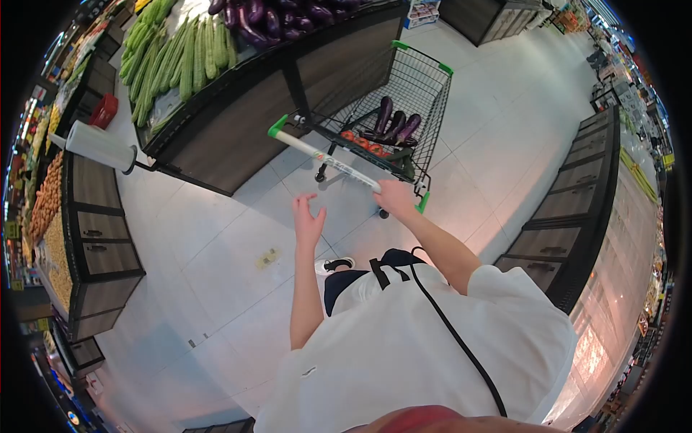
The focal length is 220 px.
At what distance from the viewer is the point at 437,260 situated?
450mm

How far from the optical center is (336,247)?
1.48 meters

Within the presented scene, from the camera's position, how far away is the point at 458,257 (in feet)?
1.36

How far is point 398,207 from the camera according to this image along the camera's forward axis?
1.885 feet

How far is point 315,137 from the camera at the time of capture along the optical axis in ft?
4.78

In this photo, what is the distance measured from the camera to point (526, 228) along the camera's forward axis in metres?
1.39

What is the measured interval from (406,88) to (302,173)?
0.89 meters

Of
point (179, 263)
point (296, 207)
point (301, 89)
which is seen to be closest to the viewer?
point (296, 207)

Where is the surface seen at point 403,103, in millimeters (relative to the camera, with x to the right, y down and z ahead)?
(345, -658, 1098)

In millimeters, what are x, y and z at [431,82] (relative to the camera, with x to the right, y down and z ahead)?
(486, -752, 969)

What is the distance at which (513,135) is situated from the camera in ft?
4.71

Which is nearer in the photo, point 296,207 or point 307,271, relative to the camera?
point 307,271

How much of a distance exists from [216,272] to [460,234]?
5.964 feet

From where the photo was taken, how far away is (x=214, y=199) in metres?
1.47

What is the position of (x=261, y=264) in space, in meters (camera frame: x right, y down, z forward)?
(-0.581, 0.320, 1.501)

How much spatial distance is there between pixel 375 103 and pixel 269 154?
0.79m

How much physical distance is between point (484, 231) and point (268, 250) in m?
1.63

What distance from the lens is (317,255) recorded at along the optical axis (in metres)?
1.44

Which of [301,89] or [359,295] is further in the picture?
[301,89]

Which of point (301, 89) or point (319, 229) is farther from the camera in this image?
point (301, 89)

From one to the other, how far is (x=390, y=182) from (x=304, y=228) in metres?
0.26

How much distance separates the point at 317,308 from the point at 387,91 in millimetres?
1177

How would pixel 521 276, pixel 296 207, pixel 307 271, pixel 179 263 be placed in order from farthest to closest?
1. pixel 179 263
2. pixel 296 207
3. pixel 307 271
4. pixel 521 276
